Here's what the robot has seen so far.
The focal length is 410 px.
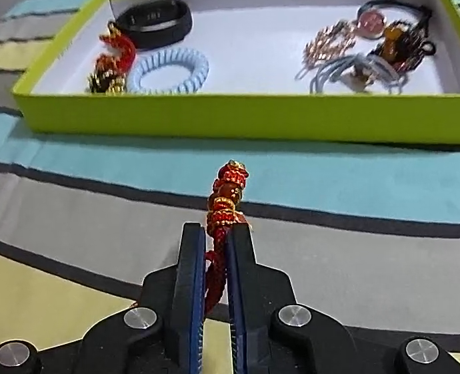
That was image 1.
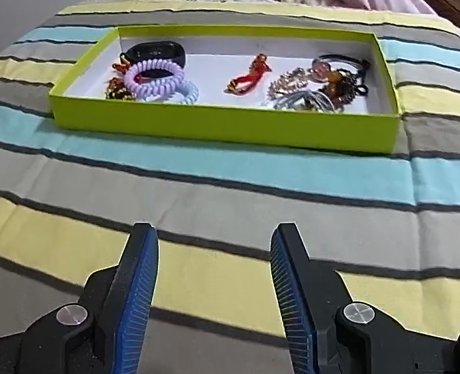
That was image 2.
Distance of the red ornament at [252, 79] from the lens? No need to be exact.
364 mm from the camera.
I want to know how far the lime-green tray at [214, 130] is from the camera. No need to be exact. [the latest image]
Looks like 301 mm.
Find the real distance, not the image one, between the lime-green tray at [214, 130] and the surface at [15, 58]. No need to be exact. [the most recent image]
317 mm or so.
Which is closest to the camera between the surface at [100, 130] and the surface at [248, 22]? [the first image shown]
That would be the surface at [100, 130].
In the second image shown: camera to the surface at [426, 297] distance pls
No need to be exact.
Approximately 203 mm.
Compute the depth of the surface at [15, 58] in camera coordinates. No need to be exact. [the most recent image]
It's roughly 445 mm from the lens.
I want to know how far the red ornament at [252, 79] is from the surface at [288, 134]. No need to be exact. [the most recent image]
They're about 96 mm apart.
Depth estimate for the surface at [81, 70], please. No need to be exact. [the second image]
Approximately 359 mm.
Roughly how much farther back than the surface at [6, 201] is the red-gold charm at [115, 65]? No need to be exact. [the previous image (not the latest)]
Depth difference is 54 mm.
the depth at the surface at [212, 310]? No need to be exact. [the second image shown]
I'd say 209 mm.
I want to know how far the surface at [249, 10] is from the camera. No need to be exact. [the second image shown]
It's about 504 mm away.
